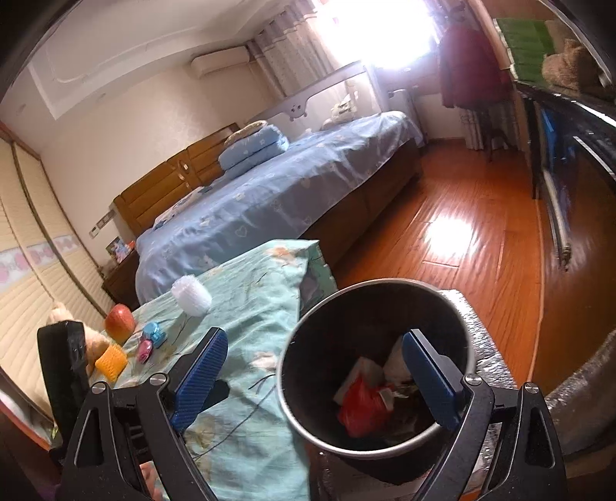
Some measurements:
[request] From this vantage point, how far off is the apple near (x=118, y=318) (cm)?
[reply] 40.7 cm.
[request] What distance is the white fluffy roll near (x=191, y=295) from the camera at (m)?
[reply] 0.341 m.
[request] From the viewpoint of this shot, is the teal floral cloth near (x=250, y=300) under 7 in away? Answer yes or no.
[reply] No.
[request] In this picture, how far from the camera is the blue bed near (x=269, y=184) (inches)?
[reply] 31.0 in.
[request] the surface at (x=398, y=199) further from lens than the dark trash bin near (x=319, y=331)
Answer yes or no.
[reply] Yes.
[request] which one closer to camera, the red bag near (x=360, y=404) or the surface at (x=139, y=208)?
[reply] The red bag near (x=360, y=404).
